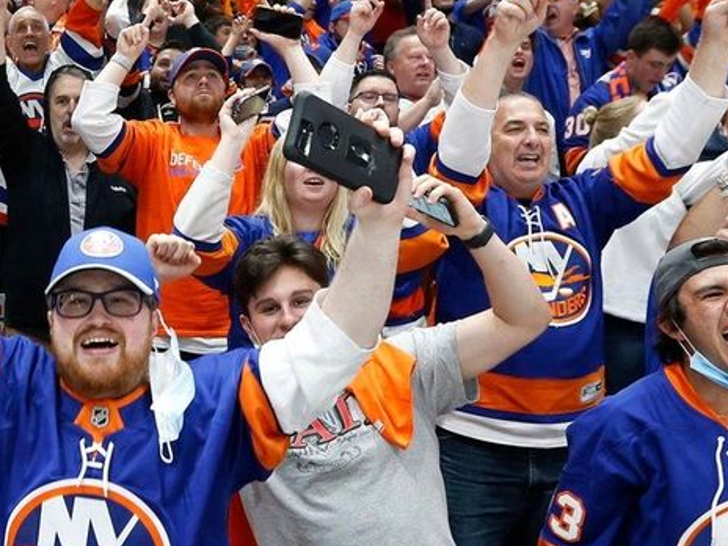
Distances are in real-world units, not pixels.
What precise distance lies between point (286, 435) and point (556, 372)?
1.57 meters

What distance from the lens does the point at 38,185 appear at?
14.7ft

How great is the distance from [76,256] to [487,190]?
5.84 feet

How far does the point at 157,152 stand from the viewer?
4.77 metres

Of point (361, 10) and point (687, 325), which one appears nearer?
point (687, 325)

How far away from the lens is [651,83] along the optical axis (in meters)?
6.10

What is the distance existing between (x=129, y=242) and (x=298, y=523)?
0.76 meters

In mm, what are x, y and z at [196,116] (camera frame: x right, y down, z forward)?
(-682, -641, 4887)

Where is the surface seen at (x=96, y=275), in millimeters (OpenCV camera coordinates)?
(-509, 4, 2252)

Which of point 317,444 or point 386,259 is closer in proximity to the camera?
point 386,259

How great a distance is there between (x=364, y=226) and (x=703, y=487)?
1.06m

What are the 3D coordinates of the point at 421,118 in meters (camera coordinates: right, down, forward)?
(0.23, -0.66, 5.30)

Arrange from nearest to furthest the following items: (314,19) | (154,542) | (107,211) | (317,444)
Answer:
(154,542)
(317,444)
(107,211)
(314,19)

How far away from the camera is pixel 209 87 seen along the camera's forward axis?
16.0 ft

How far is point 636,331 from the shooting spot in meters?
4.44

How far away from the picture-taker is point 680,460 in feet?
9.24

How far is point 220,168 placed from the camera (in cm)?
354

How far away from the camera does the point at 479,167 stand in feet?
11.9

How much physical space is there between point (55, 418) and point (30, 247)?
2.31 metres

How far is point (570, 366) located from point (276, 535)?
1.34 meters

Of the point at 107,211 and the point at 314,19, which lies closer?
the point at 107,211

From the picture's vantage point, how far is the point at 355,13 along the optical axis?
4742 millimetres

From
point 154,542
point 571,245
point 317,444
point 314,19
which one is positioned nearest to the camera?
point 154,542
